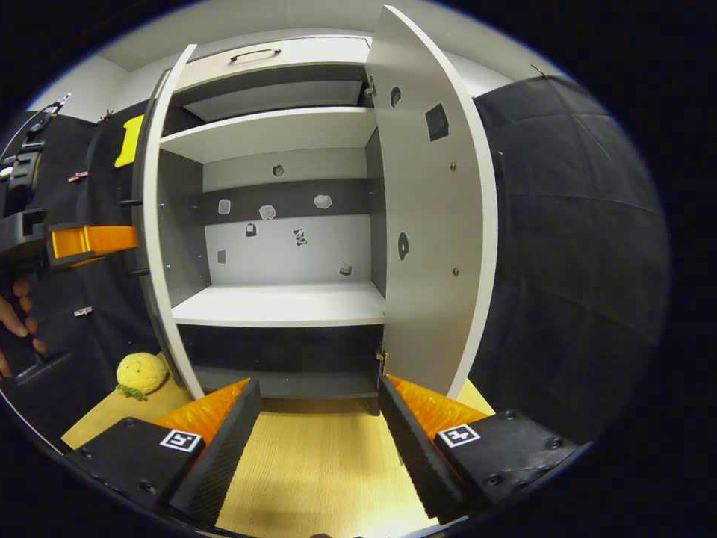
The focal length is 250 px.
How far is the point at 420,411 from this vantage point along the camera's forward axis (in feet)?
0.32

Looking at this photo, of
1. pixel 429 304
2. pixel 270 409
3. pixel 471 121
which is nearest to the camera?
pixel 471 121

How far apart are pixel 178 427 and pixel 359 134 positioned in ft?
1.90

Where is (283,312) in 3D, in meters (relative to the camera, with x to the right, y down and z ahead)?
(-0.135, 0.091, 0.411)

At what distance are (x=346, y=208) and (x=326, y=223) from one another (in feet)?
0.21

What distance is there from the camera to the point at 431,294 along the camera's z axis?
0.23 metres

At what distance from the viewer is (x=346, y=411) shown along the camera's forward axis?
466 millimetres

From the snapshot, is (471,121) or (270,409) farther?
(270,409)

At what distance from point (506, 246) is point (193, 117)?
116.1 centimetres

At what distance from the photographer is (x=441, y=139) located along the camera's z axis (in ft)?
0.54

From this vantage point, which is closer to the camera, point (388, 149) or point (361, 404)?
point (388, 149)

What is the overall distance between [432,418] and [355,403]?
50.0 cm

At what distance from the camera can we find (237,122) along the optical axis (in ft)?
1.04

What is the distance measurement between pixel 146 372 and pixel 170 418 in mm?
647

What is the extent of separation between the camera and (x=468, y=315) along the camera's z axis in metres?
0.16

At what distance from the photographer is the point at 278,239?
0.57 meters

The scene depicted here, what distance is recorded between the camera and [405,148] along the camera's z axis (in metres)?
0.24

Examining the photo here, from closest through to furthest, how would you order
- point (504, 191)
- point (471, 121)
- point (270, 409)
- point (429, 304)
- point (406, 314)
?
1. point (471, 121)
2. point (429, 304)
3. point (406, 314)
4. point (270, 409)
5. point (504, 191)

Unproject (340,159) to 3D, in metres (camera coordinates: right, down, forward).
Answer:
(-0.035, -0.315, 0.548)

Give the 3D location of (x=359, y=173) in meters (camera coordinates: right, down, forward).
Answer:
(0.011, -0.274, 0.565)

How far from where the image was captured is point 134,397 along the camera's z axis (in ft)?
1.14

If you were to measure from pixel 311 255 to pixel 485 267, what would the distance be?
0.49 m
